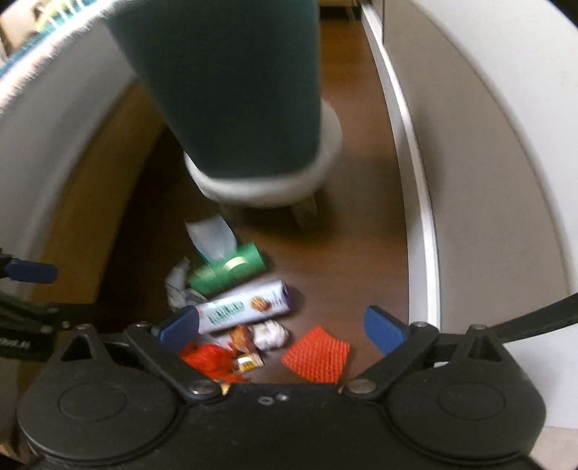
Q1. If you stretched a string from the white biscuit pack located at (x=246, y=306) straight to the dark teal bin located at (x=235, y=83), how long would it be? Round it.
A1. 32 centimeters

Q2. The dark teal bin located at (x=235, y=83) closer than 18 centimeters to the lens?
A2. no

Q3. From the camera's point of view, which is nearer: the surface at (x=489, y=287) or the surface at (x=239, y=268)?
A3. the surface at (x=489, y=287)

Q4. Camera distance of the green wrapper located at (x=228, y=273)? Round it.
A4. 47 centimeters

Q5. The white biscuit pack located at (x=246, y=306) — depth? Round it.
A5. 42 centimeters

Q6. Please determine whether the surface at (x=63, y=220) is closer to the camera than the surface at (x=290, y=43).
A6. no

Q7. Using depth, how far is the green wrapper located at (x=228, y=273) from the surface at (x=365, y=170)? Round it.
A7. 38 centimeters

Q8. checking depth order, the surface at (x=496, y=163) or the surface at (x=353, y=331) nearer the camera?
A8. the surface at (x=496, y=163)

